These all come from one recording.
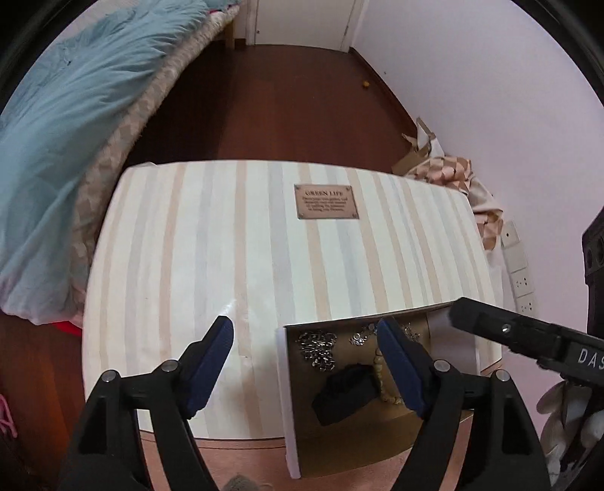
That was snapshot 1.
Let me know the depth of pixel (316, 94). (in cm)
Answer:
~109.2 centimeters
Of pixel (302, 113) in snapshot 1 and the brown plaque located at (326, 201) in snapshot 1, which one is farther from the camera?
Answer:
Pixel (302, 113) in snapshot 1
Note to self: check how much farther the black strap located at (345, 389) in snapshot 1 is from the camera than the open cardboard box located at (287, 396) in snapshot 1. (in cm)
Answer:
~2.5 centimeters
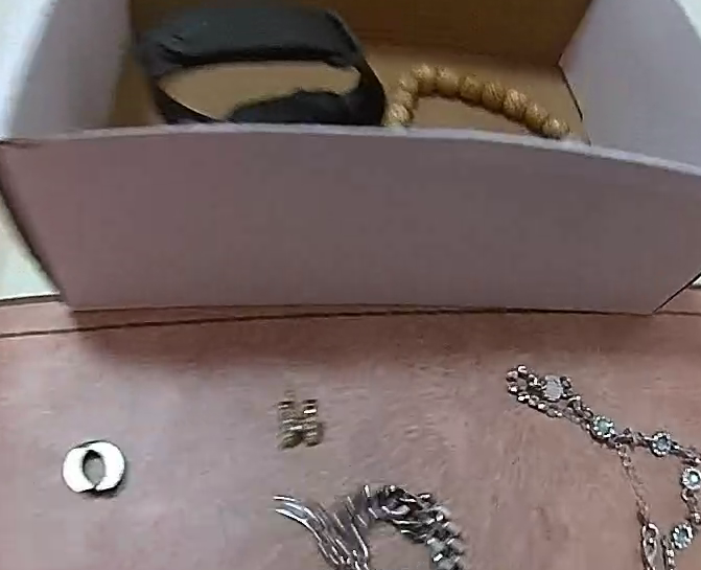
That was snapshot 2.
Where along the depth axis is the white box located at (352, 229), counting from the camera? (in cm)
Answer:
~14.3 centimeters
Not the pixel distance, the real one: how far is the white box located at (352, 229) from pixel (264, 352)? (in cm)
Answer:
~4.4 centimeters
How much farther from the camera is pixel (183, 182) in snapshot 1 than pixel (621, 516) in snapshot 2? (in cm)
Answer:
9.4 centimeters
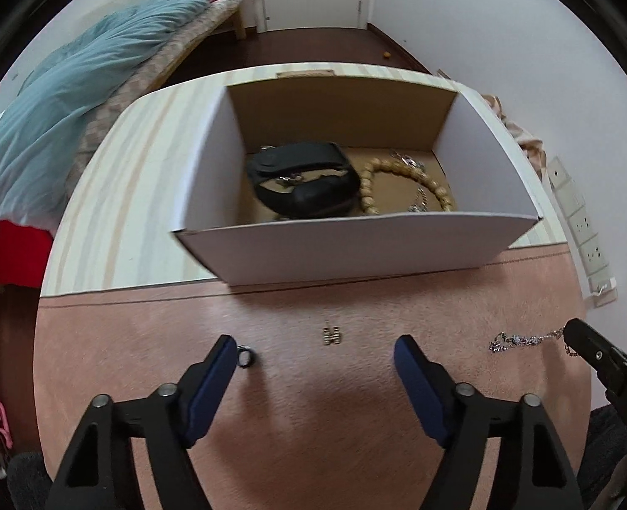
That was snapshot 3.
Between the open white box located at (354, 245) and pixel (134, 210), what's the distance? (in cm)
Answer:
~19.3 centimeters
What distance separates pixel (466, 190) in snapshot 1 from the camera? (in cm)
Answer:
~59.4 centimeters
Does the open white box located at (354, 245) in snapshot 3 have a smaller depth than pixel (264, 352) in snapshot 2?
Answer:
Yes
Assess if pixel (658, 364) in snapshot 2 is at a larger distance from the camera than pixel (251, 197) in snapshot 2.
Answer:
Yes
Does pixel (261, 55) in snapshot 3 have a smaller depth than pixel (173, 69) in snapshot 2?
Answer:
No
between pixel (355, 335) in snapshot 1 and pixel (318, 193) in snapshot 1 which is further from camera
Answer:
Pixel (318, 193) in snapshot 1
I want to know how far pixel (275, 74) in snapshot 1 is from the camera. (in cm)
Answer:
~114.1 centimeters
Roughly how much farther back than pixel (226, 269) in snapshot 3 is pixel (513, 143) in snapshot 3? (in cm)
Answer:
~10.3 centimeters
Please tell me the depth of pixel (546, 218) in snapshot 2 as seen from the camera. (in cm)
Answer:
~14.4 centimeters
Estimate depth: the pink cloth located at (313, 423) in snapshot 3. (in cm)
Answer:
~12.0 centimeters
